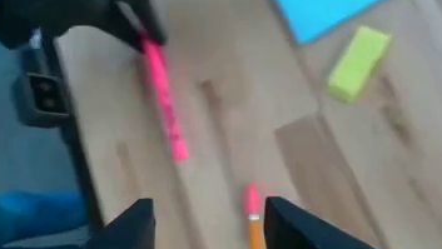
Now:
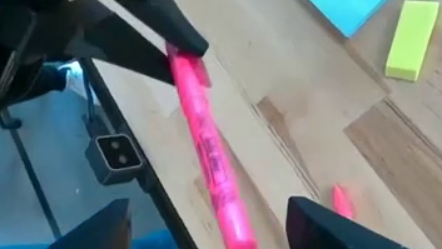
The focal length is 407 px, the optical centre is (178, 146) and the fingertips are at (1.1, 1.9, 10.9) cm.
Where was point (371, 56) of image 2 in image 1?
[316, 69]
